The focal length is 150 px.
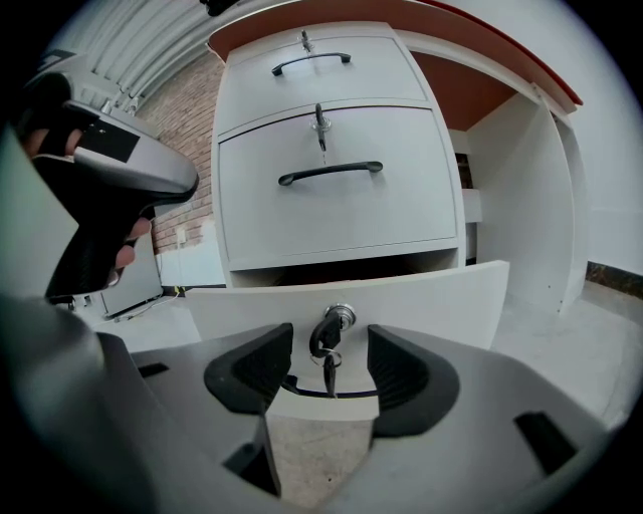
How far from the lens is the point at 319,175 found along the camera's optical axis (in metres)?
0.161

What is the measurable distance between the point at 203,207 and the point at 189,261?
39.6 centimetres

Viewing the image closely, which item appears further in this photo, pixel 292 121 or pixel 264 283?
pixel 264 283

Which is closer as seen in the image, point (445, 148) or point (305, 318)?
point (305, 318)

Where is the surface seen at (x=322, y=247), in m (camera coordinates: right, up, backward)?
(-0.005, 0.006, -0.173)

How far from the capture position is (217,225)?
18.0cm

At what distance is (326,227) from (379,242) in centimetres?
6.3

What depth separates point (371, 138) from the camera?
14.9cm

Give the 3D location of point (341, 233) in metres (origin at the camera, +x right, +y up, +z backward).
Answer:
(0.016, 0.022, -0.169)

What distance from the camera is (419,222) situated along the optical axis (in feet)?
0.518

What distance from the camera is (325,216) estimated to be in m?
0.168

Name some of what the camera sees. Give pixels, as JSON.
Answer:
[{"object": "black handle", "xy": [291, 383]}, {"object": "key", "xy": [329, 345]}, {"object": "bottom drawer", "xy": [423, 296]}, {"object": "top drawer", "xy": [323, 86]}]

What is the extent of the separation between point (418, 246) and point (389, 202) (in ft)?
0.202

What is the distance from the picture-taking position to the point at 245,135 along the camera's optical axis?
16.1cm

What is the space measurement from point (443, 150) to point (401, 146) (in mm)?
59

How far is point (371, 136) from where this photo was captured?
149 mm

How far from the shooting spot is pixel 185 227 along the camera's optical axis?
0.815 meters

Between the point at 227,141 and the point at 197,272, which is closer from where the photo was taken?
the point at 227,141
